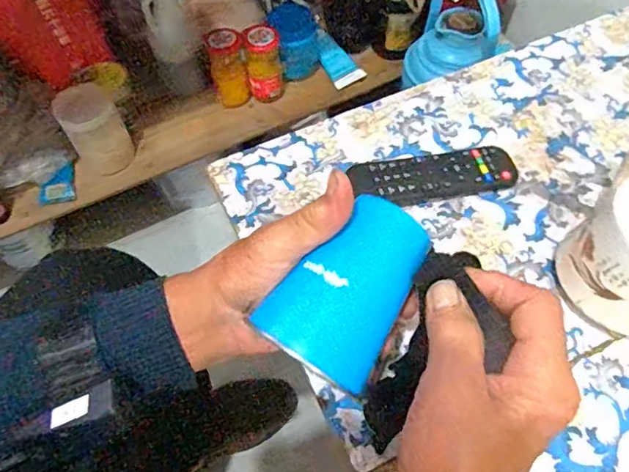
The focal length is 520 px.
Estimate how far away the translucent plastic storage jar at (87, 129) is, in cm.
79.8
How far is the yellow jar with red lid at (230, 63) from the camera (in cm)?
88.8
